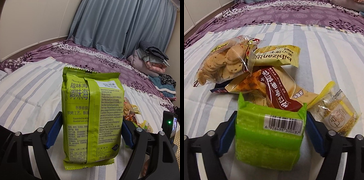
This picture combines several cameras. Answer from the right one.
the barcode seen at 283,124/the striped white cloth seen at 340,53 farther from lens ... striped white cloth
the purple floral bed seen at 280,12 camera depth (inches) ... 23.8
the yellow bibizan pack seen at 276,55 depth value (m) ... 0.123
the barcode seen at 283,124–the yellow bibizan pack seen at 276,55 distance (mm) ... 80
